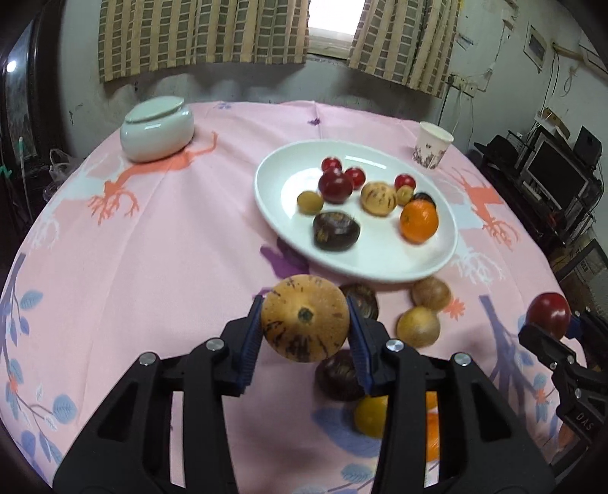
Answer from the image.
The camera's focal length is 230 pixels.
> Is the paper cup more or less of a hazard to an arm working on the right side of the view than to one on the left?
more
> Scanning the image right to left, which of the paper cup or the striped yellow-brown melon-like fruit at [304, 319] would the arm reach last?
the striped yellow-brown melon-like fruit
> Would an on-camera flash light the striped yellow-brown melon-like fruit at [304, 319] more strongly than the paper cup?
yes
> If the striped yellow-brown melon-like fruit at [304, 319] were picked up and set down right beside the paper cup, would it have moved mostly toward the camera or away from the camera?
away from the camera
